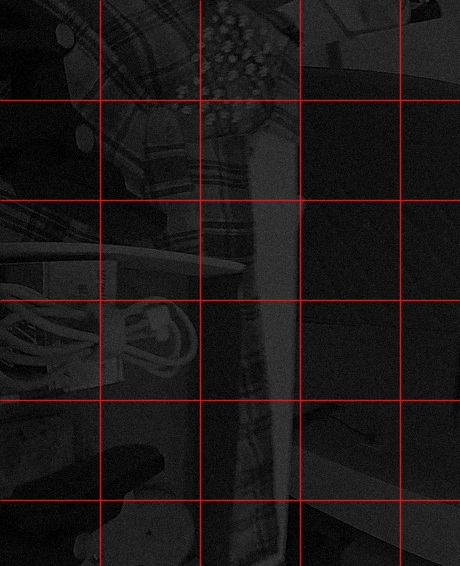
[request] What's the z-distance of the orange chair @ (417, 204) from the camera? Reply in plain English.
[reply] It's roughly 41.8 centimeters from the lens.
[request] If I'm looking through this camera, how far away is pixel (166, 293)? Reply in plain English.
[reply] 22.5 centimeters from the camera.
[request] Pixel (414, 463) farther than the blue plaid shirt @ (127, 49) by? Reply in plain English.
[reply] Estimated 85.6 centimeters.
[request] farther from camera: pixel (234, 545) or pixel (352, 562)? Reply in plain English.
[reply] It would be pixel (352, 562).
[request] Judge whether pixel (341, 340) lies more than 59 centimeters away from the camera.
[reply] Yep.
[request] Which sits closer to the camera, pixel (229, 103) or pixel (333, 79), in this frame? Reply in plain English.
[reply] Looks like pixel (229, 103).
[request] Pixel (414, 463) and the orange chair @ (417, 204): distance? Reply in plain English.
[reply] Best guess: 98.7 centimeters.
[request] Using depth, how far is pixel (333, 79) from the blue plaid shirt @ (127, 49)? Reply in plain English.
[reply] Somewhere around 42.4 centimeters.
